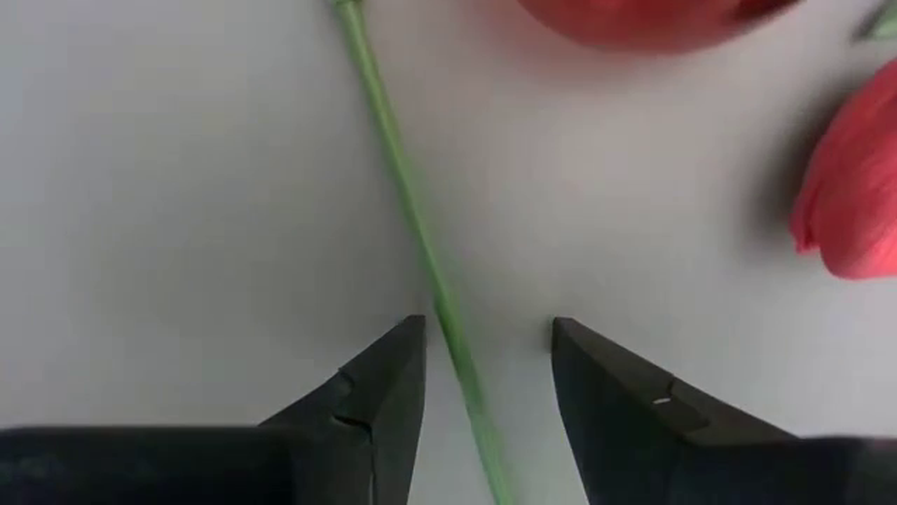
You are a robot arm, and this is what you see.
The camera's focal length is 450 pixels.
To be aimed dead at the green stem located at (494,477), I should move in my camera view down.
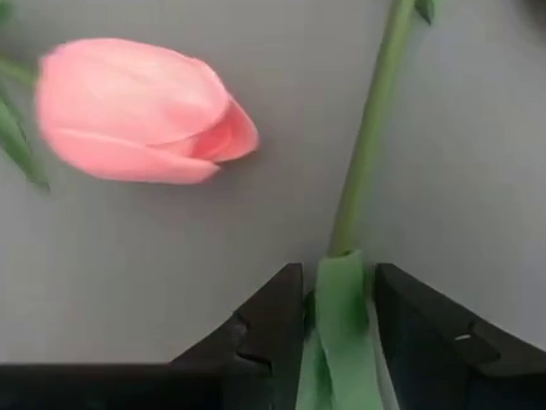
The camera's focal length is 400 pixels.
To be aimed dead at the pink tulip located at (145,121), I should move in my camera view up.
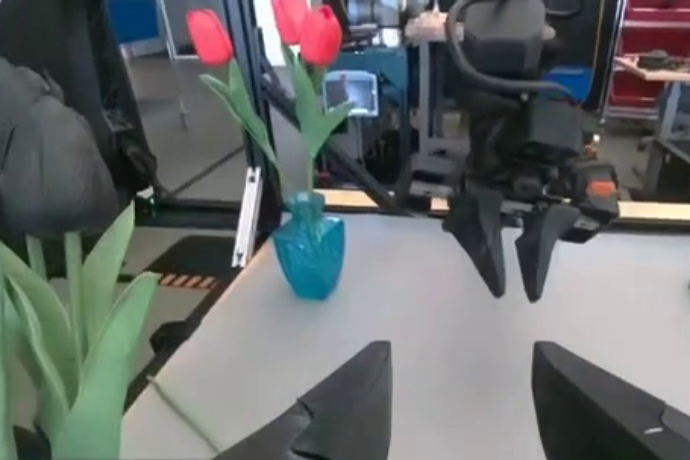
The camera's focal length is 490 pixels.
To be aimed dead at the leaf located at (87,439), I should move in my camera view down.
